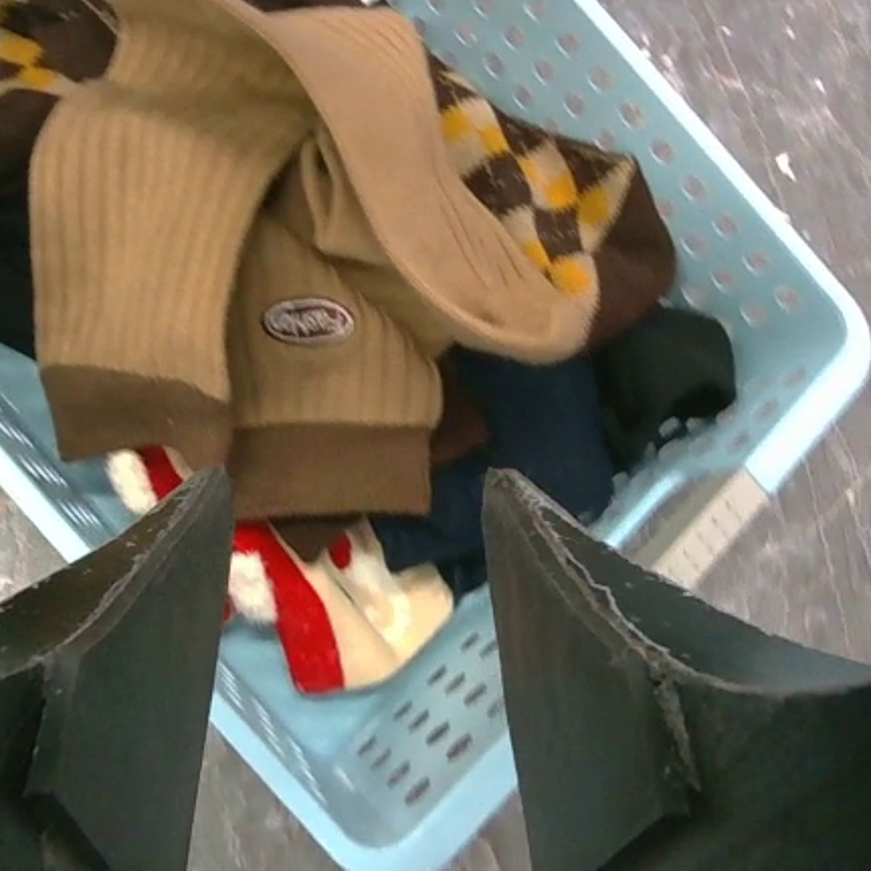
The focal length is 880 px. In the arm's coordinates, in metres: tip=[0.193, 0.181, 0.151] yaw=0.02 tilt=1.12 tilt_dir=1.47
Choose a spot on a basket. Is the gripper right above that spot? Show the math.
Basket: at (645, 126)
Spot straight below the gripper: (265, 527)
Error right in the picture ≈ 0.106 m
Error up in the picture ≈ 0.121 m
Picture right, in the arm's axes = (cos(yaw), sin(yaw)) = (cos(0.02), sin(0.02)) = (1.000, 0.020)
Picture up, in the arm's axes = (-sin(yaw), cos(yaw)) = (-0.020, 1.000)
Move = error right × picture right + error up × picture up = 0.106 × (1.000, 0.020) + 0.121 × (-0.020, 1.000) = (0.104, 0.123) m
New position = tip + move = (0.193, 0.181) + (0.104, 0.123) = (0.297, 0.304) m
Length of the move = √(0.104² + 0.123²) = 0.161 m
Lined up (within 0.02 m)? 0.161 ≥ 0.02, so no
